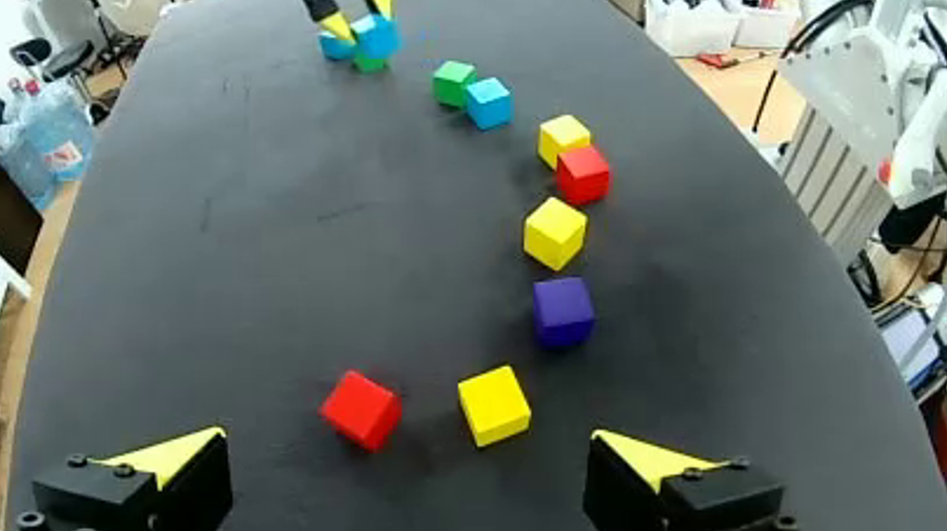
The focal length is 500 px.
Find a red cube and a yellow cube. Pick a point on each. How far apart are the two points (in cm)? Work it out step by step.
Red cube: at (360, 409), depth ≈ 25.5 cm
Yellow cube: at (494, 405), depth ≈ 24.6 cm
Difference across the image ≈ 7.0 cm
Depth difference = 25.5 − 24.6 = 0.9 cm
Total distance = √(difference across the image² + depth difference²) = √(7.0² + 0.9²) = 7.1 cm
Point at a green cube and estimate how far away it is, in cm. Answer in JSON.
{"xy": [454, 76], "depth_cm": 42.6}
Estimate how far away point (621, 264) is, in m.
0.318
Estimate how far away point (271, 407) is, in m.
0.292
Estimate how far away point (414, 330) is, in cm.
31.3
